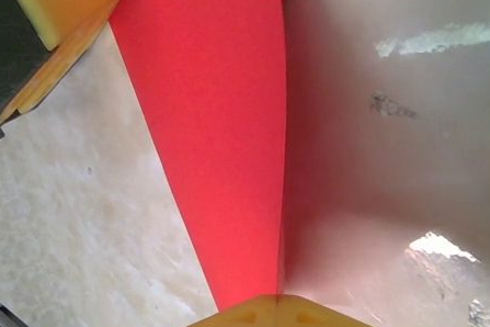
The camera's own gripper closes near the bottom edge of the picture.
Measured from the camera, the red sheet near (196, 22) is 13.1 cm away.
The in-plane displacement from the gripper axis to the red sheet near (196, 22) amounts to 2.5 cm left and 5.1 cm up.
